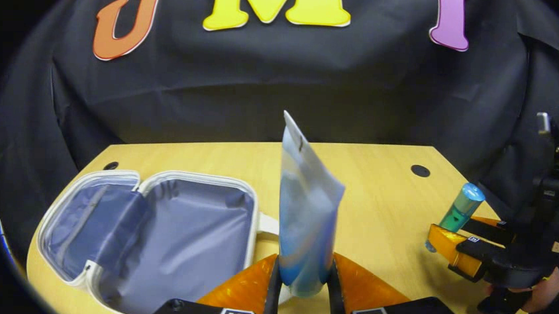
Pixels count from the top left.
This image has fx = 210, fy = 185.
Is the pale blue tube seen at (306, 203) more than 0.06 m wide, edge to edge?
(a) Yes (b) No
(b)
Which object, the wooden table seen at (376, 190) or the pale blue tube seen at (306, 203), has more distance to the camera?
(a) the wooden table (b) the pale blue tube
(a)
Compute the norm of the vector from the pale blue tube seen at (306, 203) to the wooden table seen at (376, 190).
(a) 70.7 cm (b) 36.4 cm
(b)
